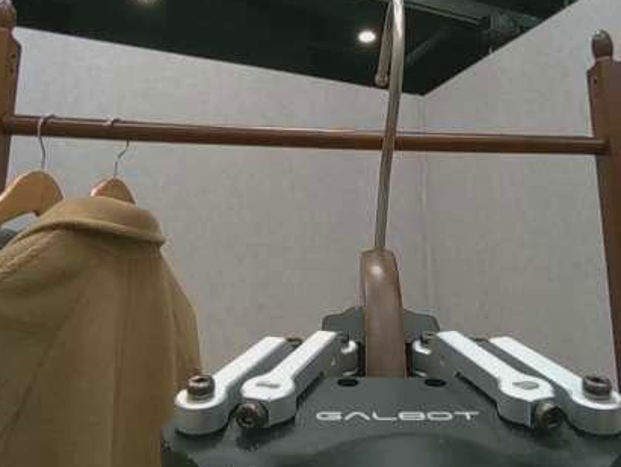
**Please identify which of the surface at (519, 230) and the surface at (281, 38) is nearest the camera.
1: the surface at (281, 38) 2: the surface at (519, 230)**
2

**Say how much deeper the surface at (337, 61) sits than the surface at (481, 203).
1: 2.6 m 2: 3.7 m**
2

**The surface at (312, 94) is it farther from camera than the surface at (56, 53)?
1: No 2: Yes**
2

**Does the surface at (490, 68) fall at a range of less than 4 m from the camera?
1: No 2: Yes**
2

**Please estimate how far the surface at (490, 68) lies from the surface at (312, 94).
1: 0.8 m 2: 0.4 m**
1

